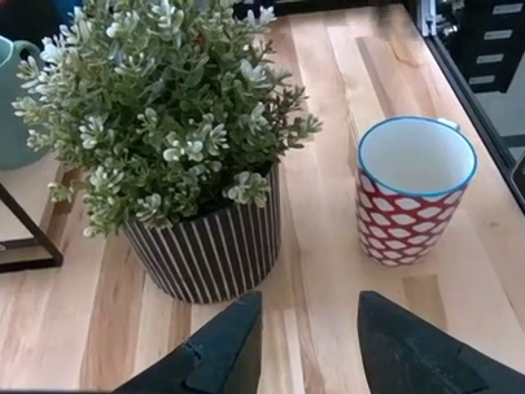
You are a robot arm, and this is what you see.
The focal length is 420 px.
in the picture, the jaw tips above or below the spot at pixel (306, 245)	below
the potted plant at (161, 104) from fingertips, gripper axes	left: 75 mm, up: 46 mm and forward: 145 mm
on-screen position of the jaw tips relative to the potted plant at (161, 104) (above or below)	below
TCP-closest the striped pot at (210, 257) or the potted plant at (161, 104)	the potted plant
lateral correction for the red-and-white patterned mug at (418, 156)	right: 101 mm
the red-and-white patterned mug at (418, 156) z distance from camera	336 mm
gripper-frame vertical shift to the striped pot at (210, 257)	down: 63 mm
